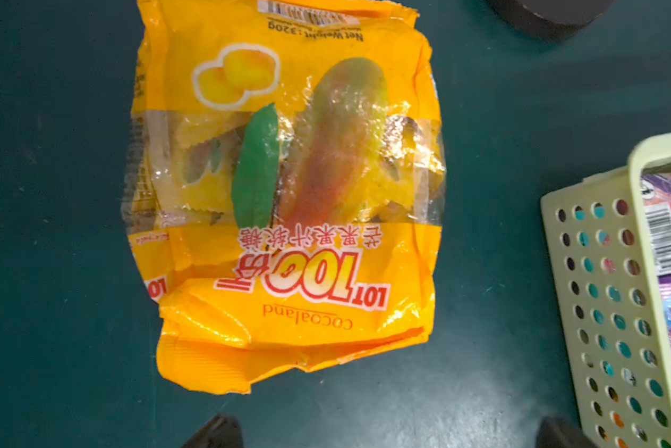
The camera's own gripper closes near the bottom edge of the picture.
Question: camera to the basket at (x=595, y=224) distance pls
Answer: About 20.1 cm.

Question: Is the basket left or right of the gripper, and by how much?
Answer: It's 11.6 cm to the right.

Question: Distance and direction, both horizontal and vertical, from the gripper's aim to the orange-yellow candy bag at (x=283, y=200)?
Answer: The offset is 4.9 cm to the left and 2.6 cm up.

